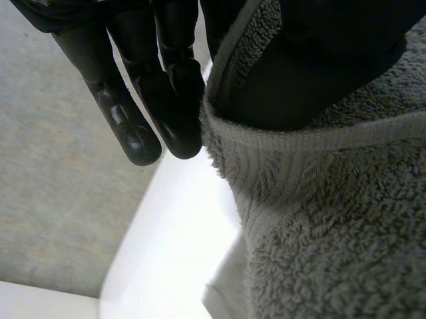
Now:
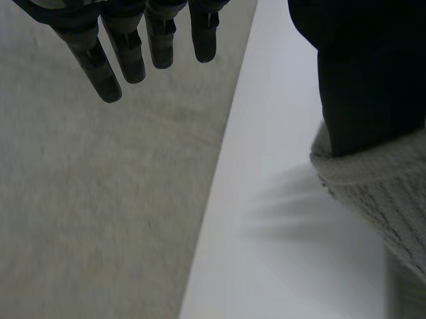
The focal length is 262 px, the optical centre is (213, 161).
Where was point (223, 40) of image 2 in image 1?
out of view
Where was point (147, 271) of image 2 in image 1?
[117, 166]
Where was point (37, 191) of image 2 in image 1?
[21, 77]
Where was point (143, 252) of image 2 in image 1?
[115, 151]
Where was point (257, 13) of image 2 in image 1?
out of view
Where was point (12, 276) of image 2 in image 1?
[0, 147]
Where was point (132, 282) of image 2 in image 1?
[103, 172]
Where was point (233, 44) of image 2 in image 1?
out of view
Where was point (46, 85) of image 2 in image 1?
out of view
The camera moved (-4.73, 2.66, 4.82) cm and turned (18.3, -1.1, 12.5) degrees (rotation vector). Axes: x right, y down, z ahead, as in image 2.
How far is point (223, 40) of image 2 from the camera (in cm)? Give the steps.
In image 1: out of view, so can't triangulate
Estimated depth ≈ 66.2 cm
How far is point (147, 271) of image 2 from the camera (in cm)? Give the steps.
In image 1: (117, 166)
Lens distortion: small
With the camera's turn undone = (117, 166) rotated by (-18.3, 1.1, -12.5) degrees = (129, 274)
Shift in x = 129 - 147 = -18 px
Pixels from centre = 129 - 213 = -84 px
Depth = (focal length * move right - pixels from centre * move ahead) / shift = (262 * (-4.73) - (-84) * 4.82) / (-18) = (-1239.26 - (-404.88)) / (-18) = -834.38 / (-18) = 46.4 cm
